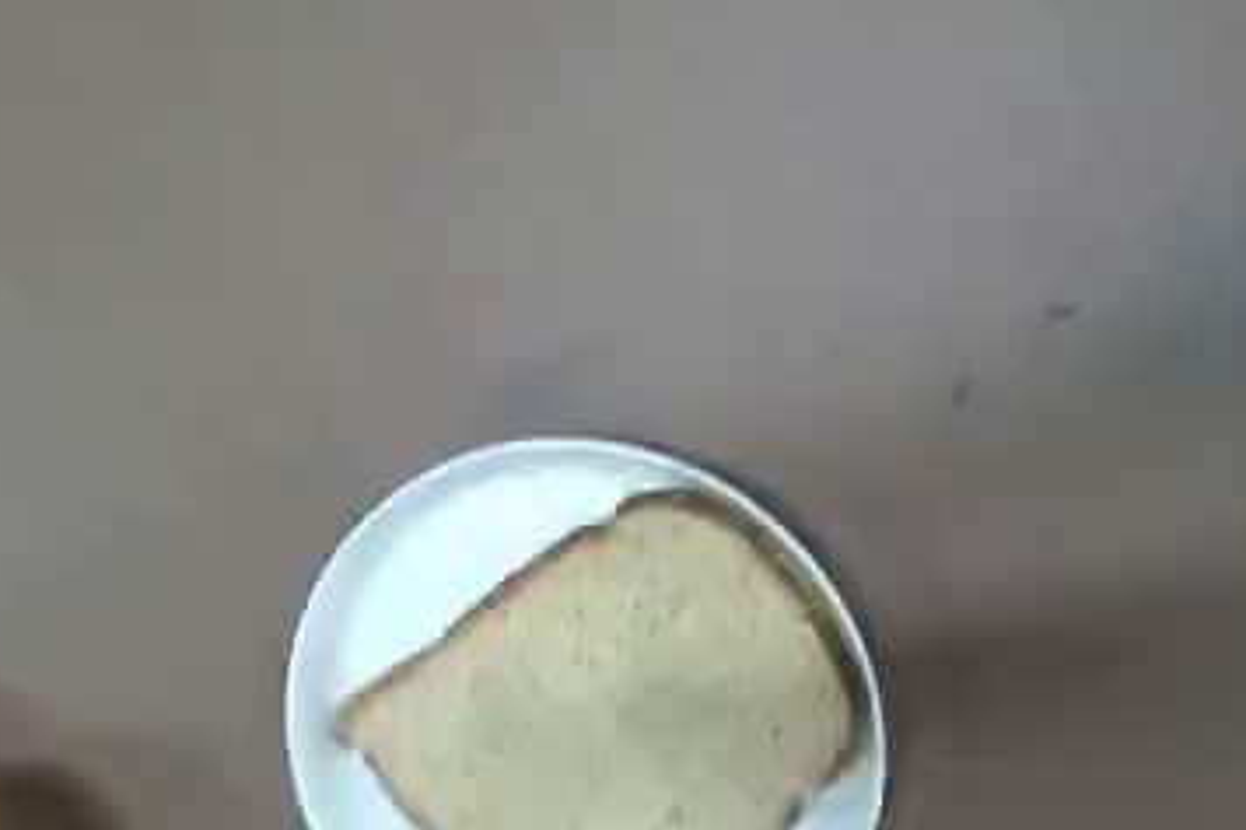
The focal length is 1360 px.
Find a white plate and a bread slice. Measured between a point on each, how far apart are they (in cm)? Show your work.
White plate: at (432, 551), depth ≈ 41.6 cm
Bread slice: at (635, 712), depth ≈ 39.4 cm
Offset in the image plane ≈ 7.8 cm
Depth offset = 41.6 - 39.4 = 2.2 cm
Straight-line distance = √(offset in the image plane² + depth offset²) = √(7.8² + 2.2²) = 8.1 cm
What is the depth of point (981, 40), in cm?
35.9
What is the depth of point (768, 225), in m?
0.381
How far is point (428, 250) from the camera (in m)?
0.405
